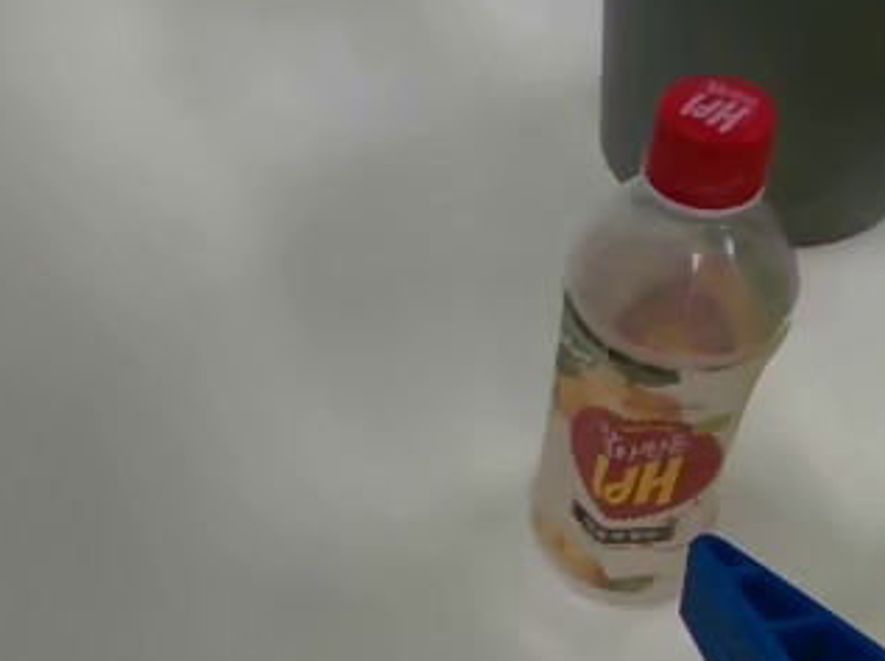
[request] Before I do anything, I need to know how wide the red cap is. Measure in millimeters. No need to be exact. Return JSON.
[reply] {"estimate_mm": 30}
[request] open gripper how much for the bottle at [674, 305] in millimeters? No need to be exact. Return JSON.
[reply] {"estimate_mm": 60}
[request] In the actual world, the bottle at [674, 305] is how far from the red cap at [702, 146] in millimeters? No need to be exact. Return JSON.
[reply] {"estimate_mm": 49}
[request] How much distance separates the camera from the red cap in millimeters? No need to be exact. Return JSON.
[reply] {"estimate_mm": 279}
